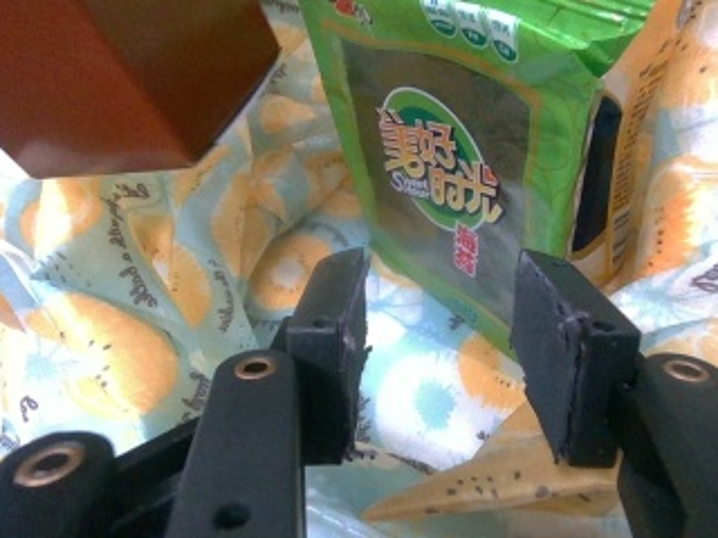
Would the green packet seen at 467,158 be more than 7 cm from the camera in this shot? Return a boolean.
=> True
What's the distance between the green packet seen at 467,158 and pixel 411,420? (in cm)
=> 10.1
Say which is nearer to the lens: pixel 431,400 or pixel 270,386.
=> pixel 270,386
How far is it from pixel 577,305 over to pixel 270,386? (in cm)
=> 4.8
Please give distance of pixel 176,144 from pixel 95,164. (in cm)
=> 2.7
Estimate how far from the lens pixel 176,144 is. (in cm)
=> 10.7
